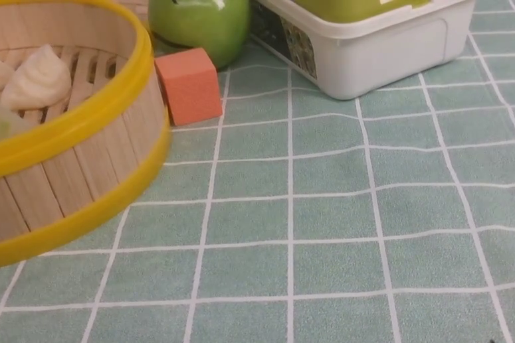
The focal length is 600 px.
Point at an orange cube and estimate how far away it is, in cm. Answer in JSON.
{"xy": [187, 73], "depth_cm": 39.4}
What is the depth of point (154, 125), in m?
0.37
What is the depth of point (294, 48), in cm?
43.9
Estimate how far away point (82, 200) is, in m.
0.33
